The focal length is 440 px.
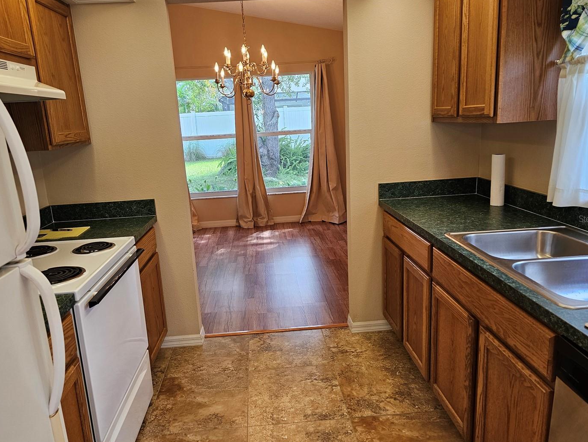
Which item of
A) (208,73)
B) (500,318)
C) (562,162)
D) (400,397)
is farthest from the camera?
(208,73)

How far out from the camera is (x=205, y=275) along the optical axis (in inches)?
178

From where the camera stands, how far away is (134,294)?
223 centimetres

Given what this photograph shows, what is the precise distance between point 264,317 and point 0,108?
109 inches

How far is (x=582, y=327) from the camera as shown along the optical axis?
47.0 inches

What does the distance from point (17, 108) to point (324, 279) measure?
2.92 meters

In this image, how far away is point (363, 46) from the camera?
2.76m

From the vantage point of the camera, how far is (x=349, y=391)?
2.50m

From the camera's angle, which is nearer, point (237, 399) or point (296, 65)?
point (237, 399)

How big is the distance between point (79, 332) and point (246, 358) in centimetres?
146

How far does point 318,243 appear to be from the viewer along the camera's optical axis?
5513mm

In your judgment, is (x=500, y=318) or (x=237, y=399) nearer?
(x=500, y=318)

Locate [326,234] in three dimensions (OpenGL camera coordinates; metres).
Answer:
(0.43, -0.17, -5.95)

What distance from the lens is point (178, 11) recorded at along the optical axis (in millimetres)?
5824

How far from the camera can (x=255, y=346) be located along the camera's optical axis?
3032mm

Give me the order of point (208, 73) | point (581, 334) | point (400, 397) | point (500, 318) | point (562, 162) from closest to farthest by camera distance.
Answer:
1. point (581, 334)
2. point (500, 318)
3. point (562, 162)
4. point (400, 397)
5. point (208, 73)

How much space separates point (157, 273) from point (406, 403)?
169 centimetres

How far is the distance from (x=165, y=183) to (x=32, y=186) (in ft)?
6.10

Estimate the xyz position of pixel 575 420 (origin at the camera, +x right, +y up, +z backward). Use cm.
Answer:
(75, -53, -122)

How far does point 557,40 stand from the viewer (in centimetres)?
206

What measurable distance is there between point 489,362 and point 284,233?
4.49m

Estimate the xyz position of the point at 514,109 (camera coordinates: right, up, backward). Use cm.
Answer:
(103, 52, -212)

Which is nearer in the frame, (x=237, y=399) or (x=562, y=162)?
(x=562, y=162)
